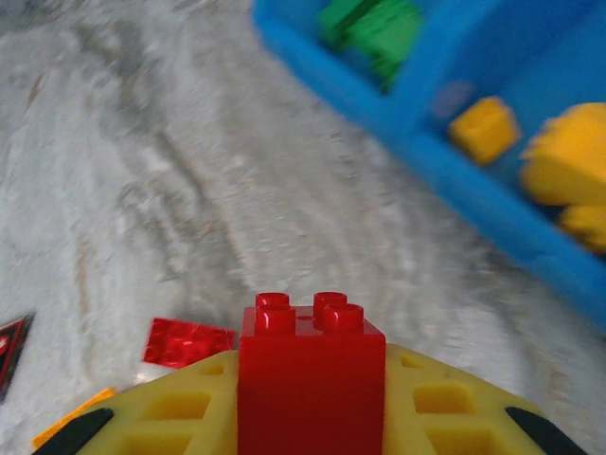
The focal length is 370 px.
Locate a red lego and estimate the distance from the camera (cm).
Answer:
[311,374], 7.6 cm

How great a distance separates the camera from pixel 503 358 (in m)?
0.230

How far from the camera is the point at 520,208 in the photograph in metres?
0.202

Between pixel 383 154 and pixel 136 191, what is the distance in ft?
0.708

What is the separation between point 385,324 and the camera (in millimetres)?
250

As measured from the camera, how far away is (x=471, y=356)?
23.3 centimetres

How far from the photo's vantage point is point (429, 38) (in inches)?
7.51

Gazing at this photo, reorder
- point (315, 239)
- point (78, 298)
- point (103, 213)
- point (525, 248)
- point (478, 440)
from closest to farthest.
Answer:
point (478, 440)
point (525, 248)
point (315, 239)
point (78, 298)
point (103, 213)

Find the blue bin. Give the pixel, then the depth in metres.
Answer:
(454, 180), 0.218 metres

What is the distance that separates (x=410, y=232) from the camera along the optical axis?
0.267 meters

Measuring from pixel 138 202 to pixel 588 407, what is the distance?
353 mm

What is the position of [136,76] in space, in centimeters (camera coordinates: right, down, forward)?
(-17.0, -15.4, 37.2)

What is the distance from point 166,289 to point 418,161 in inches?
8.31

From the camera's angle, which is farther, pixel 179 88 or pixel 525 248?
pixel 179 88

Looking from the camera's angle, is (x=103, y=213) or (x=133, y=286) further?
(x=103, y=213)

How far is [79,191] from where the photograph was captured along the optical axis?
0.340 m

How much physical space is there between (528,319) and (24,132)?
1.589 feet

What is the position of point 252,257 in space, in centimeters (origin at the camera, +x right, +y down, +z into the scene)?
(-4.0, 2.3, 28.5)

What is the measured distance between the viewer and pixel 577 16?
0.276m
